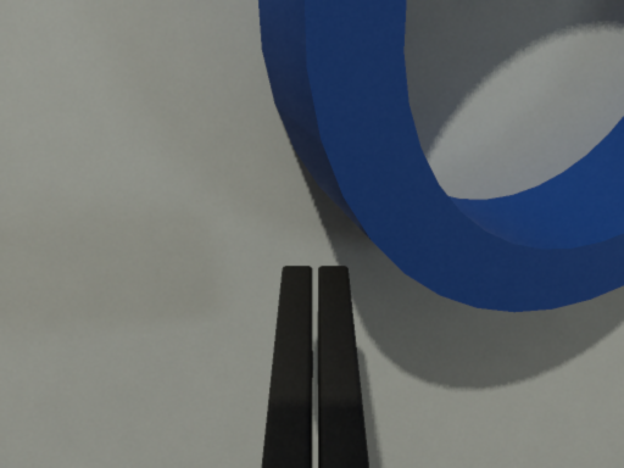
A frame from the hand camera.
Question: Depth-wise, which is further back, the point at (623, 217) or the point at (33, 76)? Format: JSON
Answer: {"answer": "point at (623, 217)"}

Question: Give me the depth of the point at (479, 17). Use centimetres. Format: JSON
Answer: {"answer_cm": 8.7}

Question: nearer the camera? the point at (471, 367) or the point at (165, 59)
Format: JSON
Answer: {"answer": "point at (165, 59)"}

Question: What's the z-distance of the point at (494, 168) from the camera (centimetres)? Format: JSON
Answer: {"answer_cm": 10.2}

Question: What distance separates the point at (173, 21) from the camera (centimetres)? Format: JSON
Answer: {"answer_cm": 7.2}

